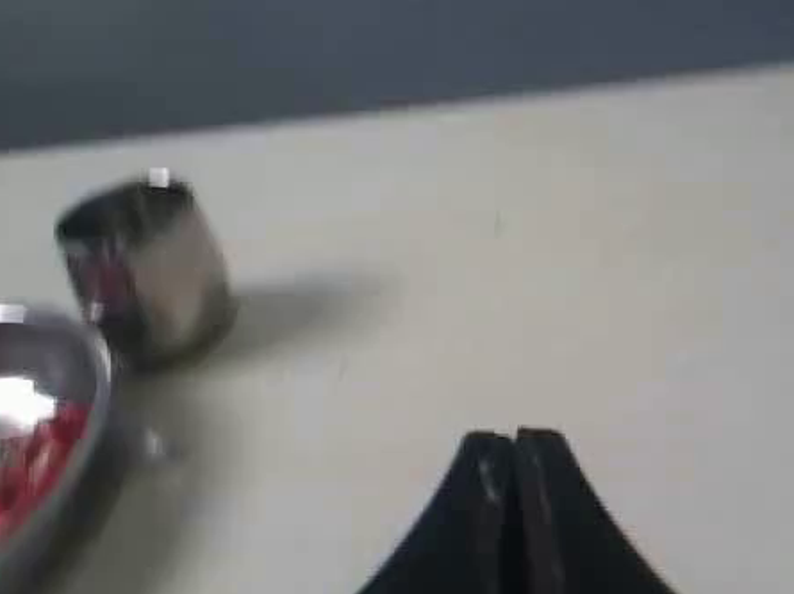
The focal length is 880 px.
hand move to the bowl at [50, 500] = Left by 18 centimeters, then down by 13 centimeters, then forward by 19 centimeters.
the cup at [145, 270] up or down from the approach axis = Down.
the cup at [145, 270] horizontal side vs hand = Left.
